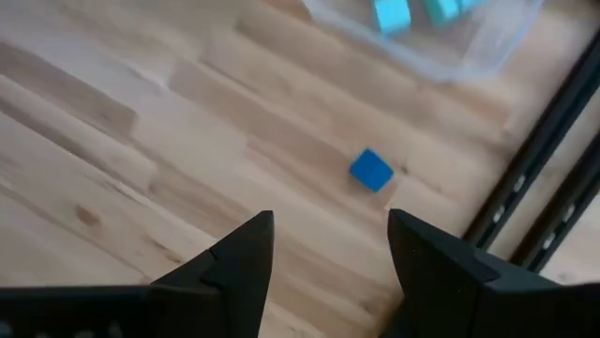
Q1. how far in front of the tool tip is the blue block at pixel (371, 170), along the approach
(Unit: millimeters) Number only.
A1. 205

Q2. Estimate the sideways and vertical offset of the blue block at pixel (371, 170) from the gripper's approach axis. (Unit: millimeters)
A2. right: 59 / down: 58

